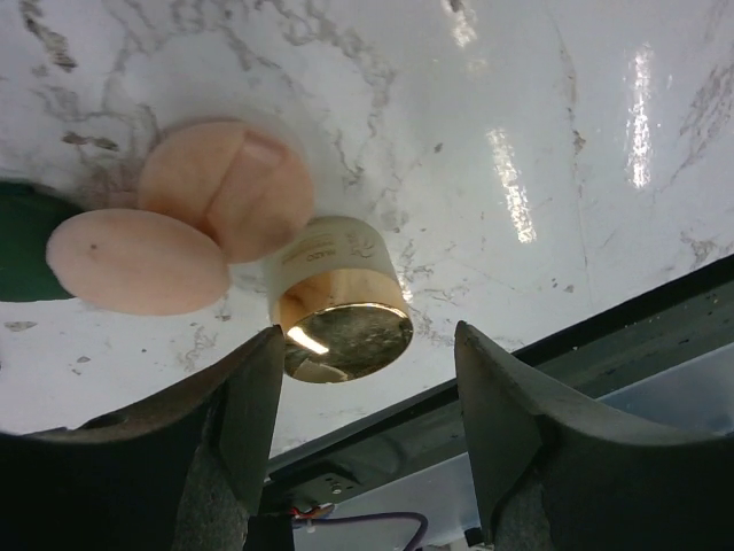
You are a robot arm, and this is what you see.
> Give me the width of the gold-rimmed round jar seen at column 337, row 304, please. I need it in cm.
Maybe 5.1 cm.
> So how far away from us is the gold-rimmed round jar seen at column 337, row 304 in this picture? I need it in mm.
It's about 156 mm away.
